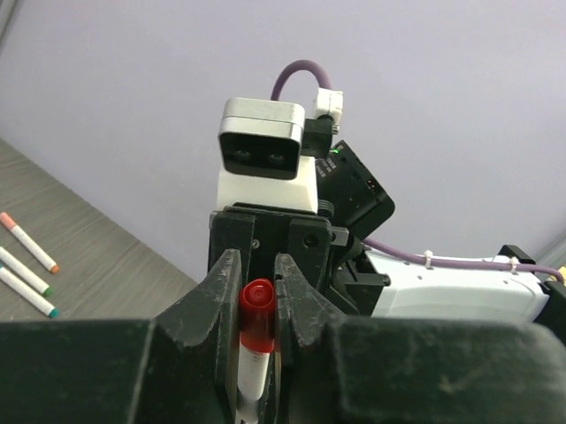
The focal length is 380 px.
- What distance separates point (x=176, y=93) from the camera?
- 660 mm
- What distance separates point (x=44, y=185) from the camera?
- 656 mm
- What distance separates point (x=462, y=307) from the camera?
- 363 mm
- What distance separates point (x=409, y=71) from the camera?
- 623 mm
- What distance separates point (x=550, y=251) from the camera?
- 686 mm
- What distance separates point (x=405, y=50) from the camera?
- 614 mm
